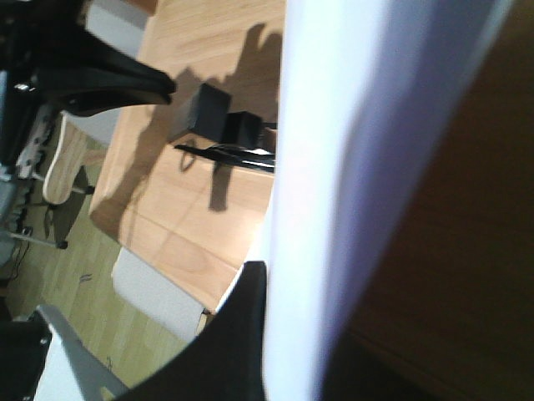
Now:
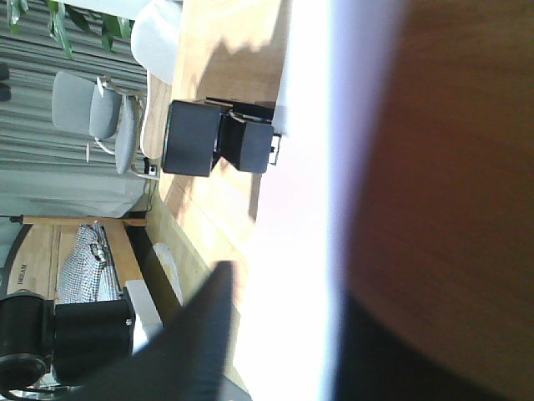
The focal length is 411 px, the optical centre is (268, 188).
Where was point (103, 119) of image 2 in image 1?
out of view
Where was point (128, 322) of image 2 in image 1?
[44, 342]
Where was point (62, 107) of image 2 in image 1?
out of view
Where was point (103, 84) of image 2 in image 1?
out of view
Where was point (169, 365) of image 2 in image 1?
on the gripper
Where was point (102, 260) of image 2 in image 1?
out of view
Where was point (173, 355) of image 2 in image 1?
on the gripper
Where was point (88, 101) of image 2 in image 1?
out of view
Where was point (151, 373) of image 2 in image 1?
on the gripper
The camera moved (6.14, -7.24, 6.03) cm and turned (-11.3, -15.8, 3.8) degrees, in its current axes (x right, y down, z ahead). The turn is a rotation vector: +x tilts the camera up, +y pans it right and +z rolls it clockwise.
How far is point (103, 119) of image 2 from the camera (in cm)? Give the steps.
In image 1: out of view, so can't triangulate
Estimated depth ≈ 227.2 cm
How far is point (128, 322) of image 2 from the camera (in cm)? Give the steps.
In image 1: (44, 342)
Lens distortion: small
With the camera's turn undone = (44, 342) rotated by (11.3, 15.8, -3.8) degrees = (188, 253)
Parallax in y = 253 - 322 = -69 px
Pixels from centre = 253 - 188 = 65 px
Depth = (focal length · move down - pixels from centre · move ahead) / parallax = (411 · (-7.24) - 65 · 6.03) / (-69) = (-2975.64 - 391.95) / (-69) = -3367.59 / (-69) = 48.8 cm
